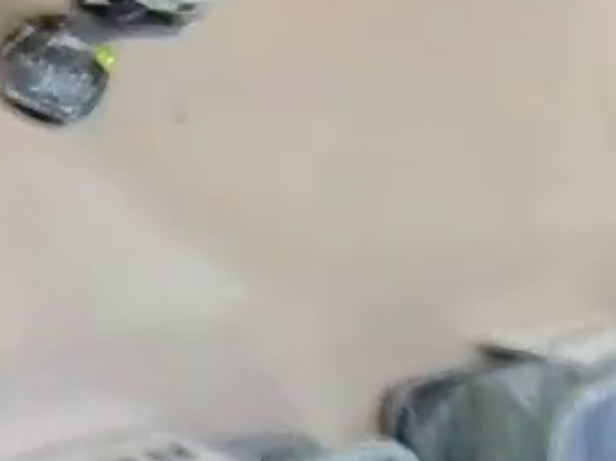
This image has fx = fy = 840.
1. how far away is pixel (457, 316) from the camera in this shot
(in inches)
roughly 19.7 in
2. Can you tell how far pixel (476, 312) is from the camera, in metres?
roughly 0.509 m
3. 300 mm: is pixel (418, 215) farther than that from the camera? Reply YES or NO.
YES
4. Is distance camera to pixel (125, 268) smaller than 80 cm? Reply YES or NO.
YES
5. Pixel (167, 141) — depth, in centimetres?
roughly 41.3 cm
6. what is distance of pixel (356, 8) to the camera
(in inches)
roughly 20.1 in
